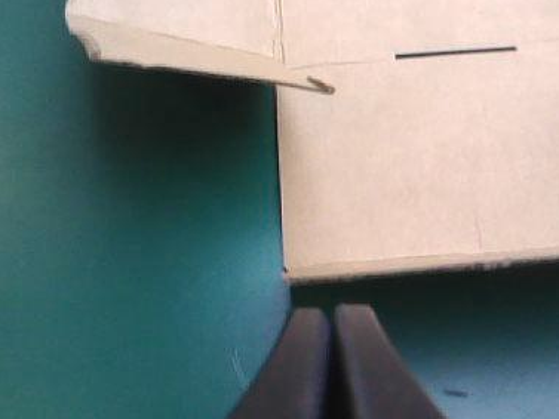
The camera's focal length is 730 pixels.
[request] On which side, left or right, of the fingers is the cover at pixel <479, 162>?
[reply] Right.
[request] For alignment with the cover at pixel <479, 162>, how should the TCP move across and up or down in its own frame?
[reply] Right: 0.072 m / down: 0.045 m.
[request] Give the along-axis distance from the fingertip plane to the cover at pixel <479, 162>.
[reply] 0.217 m.
